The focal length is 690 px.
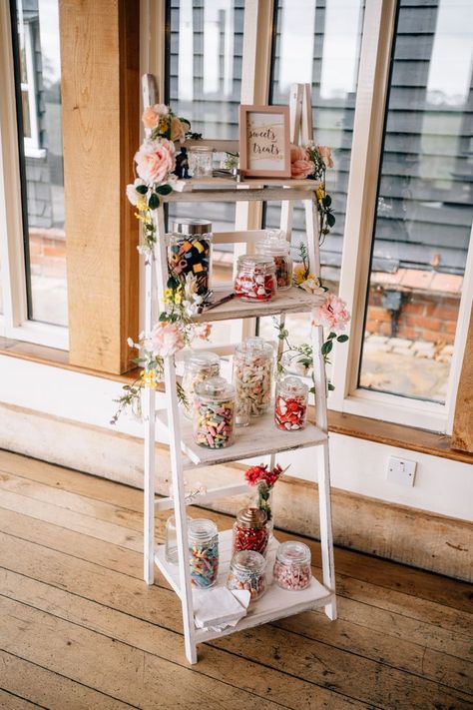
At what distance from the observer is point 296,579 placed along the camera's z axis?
217cm

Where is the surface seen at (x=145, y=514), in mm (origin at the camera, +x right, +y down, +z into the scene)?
(-305, 534, 2299)

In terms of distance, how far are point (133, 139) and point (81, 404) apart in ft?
3.69

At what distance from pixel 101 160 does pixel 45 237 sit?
0.62 m

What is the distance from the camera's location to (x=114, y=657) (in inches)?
79.2

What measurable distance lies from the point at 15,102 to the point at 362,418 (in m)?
1.91

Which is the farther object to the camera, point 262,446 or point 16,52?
point 16,52

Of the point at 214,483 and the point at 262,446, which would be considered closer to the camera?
the point at 262,446

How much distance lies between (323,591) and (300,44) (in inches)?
72.9

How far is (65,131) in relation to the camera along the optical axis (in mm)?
2621

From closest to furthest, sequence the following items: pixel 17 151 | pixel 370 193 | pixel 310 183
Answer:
1. pixel 310 183
2. pixel 370 193
3. pixel 17 151

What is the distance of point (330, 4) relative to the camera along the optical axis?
2.33m

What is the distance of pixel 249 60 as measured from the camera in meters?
2.41

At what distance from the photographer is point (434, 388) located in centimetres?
255

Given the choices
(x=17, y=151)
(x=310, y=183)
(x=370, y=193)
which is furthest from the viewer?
(x=17, y=151)

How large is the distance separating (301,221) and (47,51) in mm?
1255

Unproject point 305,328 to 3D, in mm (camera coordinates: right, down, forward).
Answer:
(282, -110, 2795)

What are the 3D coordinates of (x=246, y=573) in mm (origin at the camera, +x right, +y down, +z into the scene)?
(32, 661, 2080)

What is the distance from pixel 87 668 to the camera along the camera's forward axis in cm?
196

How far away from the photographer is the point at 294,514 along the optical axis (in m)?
2.63

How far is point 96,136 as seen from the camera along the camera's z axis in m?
2.56

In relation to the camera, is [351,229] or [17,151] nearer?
[351,229]

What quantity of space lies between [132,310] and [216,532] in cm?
106
